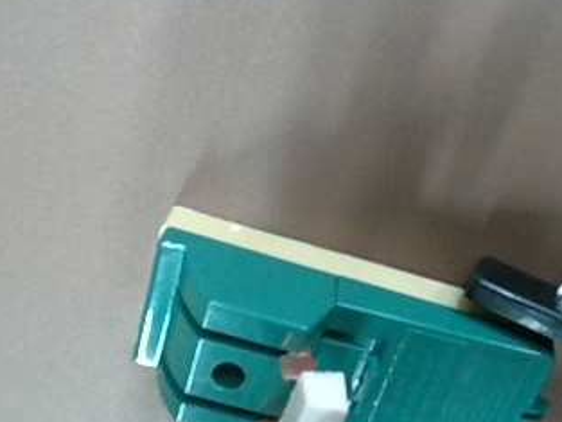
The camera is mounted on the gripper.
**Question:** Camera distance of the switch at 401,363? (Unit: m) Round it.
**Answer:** The camera is 0.19m from the switch at 401,363.

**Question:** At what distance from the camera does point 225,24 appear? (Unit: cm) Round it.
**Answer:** Approximately 19cm.

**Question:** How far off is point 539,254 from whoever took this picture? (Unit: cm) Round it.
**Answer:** About 21cm.

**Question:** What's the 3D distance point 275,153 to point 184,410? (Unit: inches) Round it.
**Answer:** Somewhere around 3in.

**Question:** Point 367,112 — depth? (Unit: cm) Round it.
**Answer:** Somewhere near 20cm.

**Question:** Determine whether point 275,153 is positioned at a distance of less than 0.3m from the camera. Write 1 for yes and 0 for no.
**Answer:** 1

